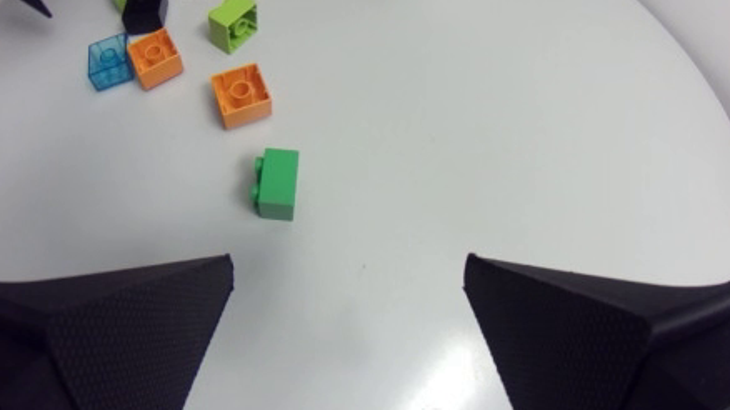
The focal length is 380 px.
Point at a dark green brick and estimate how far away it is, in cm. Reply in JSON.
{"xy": [277, 182], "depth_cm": 19.7}
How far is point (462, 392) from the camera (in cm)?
19.7
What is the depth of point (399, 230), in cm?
23.1
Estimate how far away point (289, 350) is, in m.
0.19
